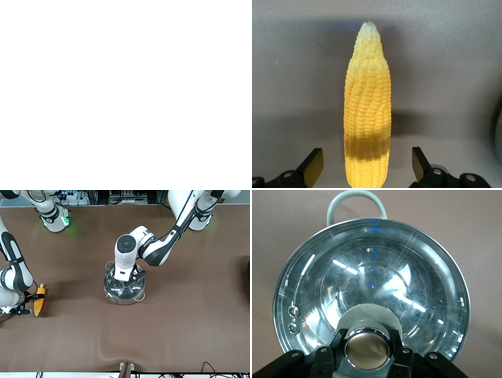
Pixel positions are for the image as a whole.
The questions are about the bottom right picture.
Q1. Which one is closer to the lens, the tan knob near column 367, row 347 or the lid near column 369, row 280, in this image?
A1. tan knob

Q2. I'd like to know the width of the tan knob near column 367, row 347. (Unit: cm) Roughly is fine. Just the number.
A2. 4

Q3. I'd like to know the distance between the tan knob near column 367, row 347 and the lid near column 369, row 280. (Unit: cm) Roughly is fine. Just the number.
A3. 11

